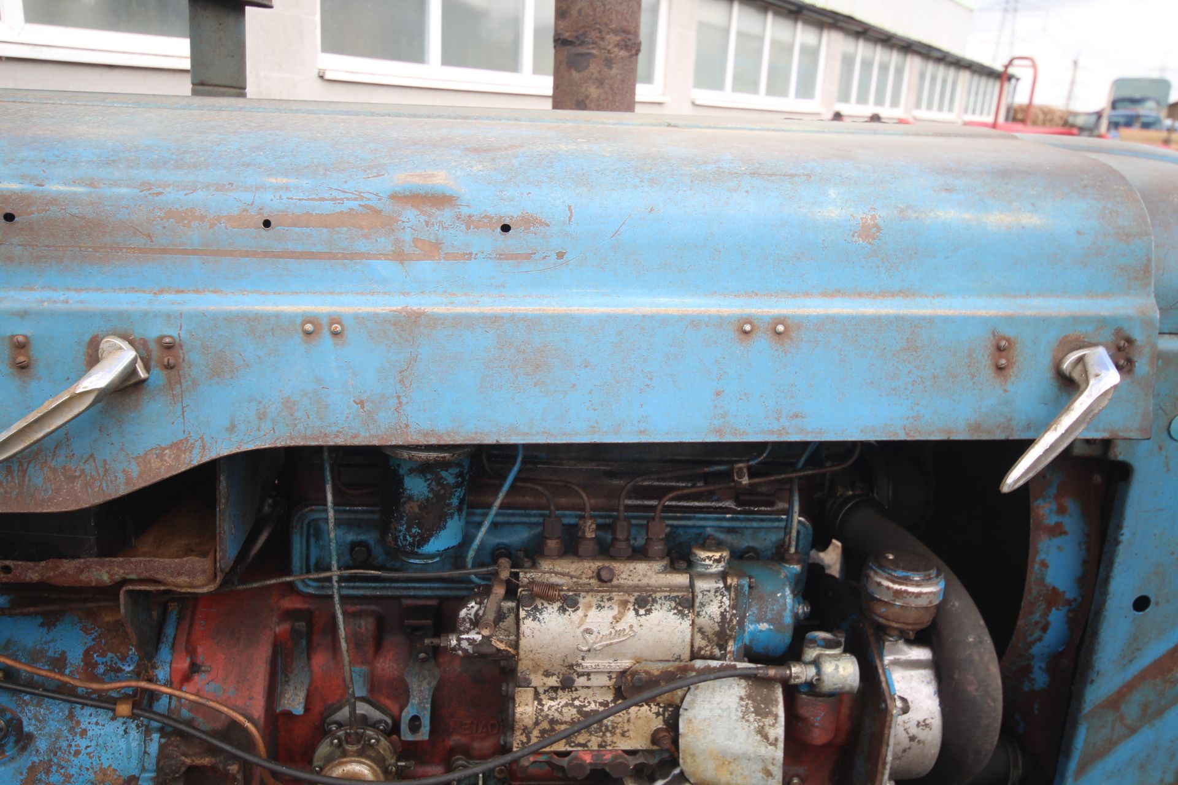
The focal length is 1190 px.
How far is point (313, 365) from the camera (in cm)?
88.0
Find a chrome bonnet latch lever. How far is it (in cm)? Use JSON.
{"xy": [1072, 414], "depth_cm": 88.1}
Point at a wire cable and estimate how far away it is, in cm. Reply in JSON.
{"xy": [335, 586], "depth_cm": 95.7}
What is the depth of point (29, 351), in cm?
87.0
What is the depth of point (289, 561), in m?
0.999
